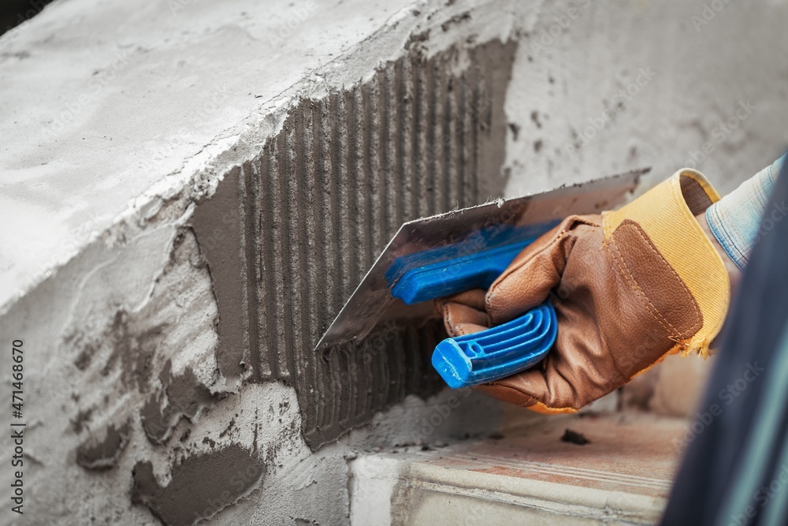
**What's the leather work glove at [609, 295]'s width? A rough figure will do.**
~11 centimetres

**Is the notched trowel small enough across to fit a 6 centimetres opening?**
No

**What's the physical length of the yellow glove cuff? A rough figure will do.**
~11 centimetres

**I'm wondering how far the leather work glove at [609, 295] is from the blue trowel handle at [485, 343]. A rough figure will do.**
~8 centimetres

**Measure the notched trowel at [468, 268] to the yellow glove cuff at [682, 246], straight line. A rough figure will do.**
~15 centimetres

